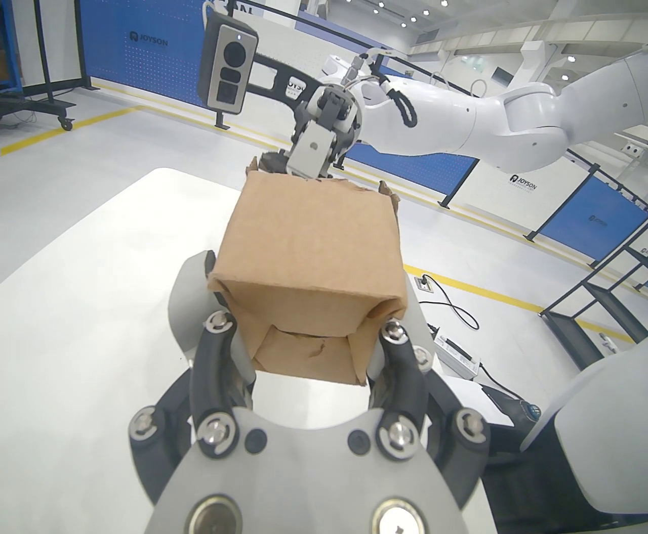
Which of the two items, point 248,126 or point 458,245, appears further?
point 248,126

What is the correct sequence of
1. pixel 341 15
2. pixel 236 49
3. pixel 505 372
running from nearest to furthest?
1. pixel 236 49
2. pixel 505 372
3. pixel 341 15

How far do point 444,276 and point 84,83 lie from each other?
4162 mm

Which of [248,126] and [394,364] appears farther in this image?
[248,126]

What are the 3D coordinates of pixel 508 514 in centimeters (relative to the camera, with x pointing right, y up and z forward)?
(44.3, -54.2, 47.2)

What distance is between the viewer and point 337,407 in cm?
28.0

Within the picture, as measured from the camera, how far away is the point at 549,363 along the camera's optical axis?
147.2cm

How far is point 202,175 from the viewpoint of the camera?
1.803m

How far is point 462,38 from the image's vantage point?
14.033 ft

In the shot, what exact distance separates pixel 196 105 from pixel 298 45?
1.252 meters

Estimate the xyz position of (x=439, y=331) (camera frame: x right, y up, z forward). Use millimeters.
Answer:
(698, -324, 1283)

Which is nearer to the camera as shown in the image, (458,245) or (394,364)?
(394,364)

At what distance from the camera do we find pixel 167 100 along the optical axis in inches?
101.15

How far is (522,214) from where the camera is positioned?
10.484 ft

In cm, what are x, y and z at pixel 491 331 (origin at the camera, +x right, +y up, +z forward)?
(119.0, -39.4, 153.5)

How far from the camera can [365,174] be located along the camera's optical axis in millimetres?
3043

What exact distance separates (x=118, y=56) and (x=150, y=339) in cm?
357.1

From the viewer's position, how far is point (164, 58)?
230.3 cm

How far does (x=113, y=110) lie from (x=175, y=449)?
3233mm

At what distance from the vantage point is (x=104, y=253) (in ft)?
1.049

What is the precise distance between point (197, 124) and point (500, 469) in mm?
3345

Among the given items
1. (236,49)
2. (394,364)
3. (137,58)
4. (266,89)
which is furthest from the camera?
(137,58)

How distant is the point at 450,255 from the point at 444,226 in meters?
0.636
